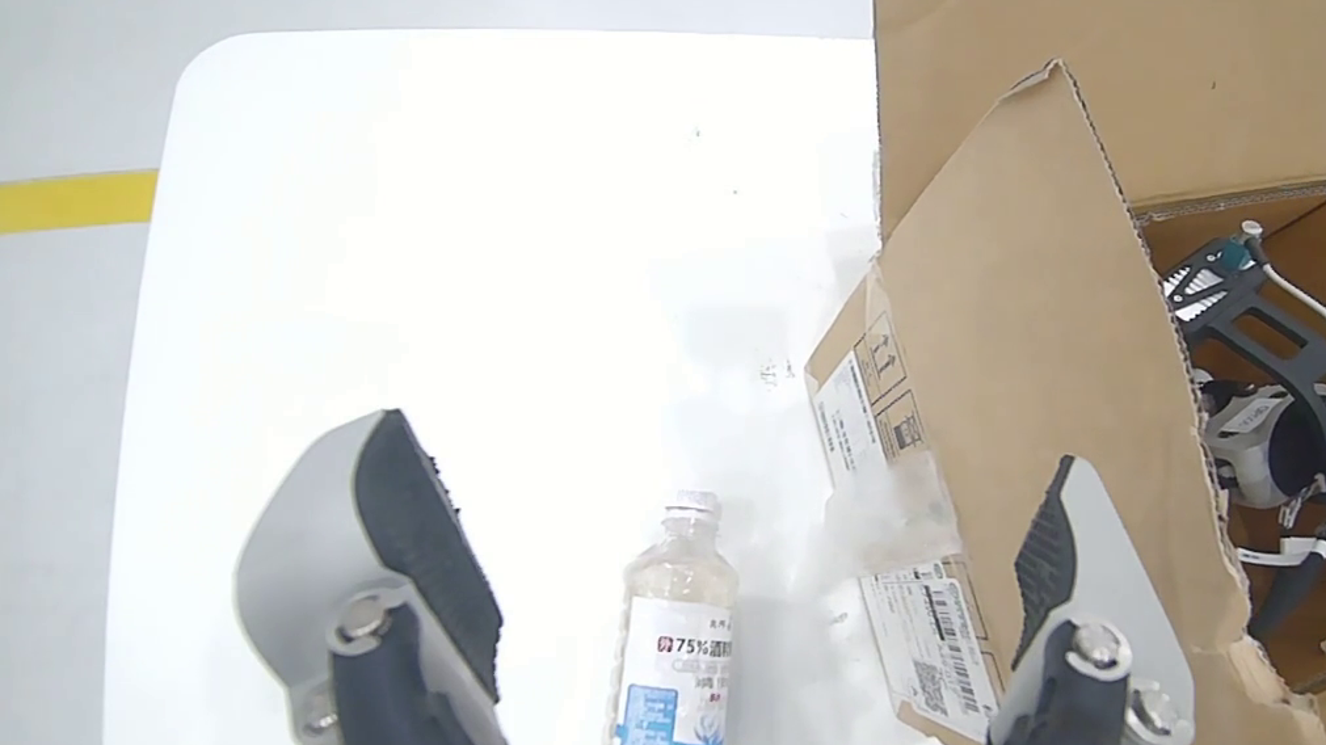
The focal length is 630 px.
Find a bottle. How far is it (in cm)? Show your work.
Position in the image: (672, 672)
Endpoints: (617, 654), (732, 664)
Span in pixels = √((732 − 617)² + (664 − 654)²) = 115 px
Actual span ≈ 6.1 cm
Distance = focal length × actual span ÷ span in pixels = 630 × 6.1 ÷ 115 = 33.4 cm
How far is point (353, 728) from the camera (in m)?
0.07
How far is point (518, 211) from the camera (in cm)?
43.0
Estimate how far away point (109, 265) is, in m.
0.39
